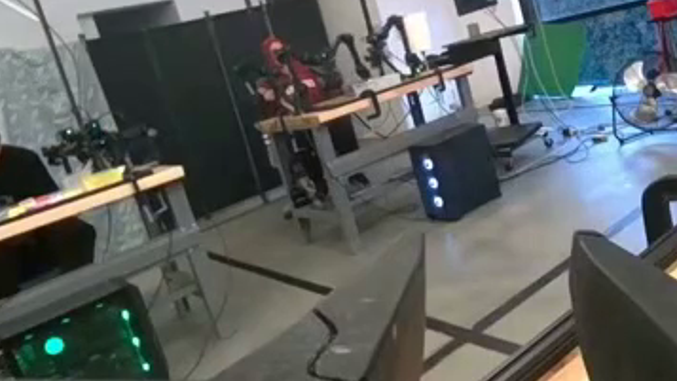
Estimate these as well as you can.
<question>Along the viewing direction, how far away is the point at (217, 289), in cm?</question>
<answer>Approximately 390.4 centimeters</answer>
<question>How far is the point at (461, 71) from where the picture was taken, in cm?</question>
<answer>Approximately 418.5 centimeters</answer>
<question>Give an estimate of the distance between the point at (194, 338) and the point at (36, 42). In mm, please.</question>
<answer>Approximately 2199 millimeters</answer>
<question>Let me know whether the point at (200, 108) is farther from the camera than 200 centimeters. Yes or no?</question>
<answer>Yes</answer>
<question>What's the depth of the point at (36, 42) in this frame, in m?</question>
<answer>Approximately 4.113 meters</answer>
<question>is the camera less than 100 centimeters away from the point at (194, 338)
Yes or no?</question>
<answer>No</answer>
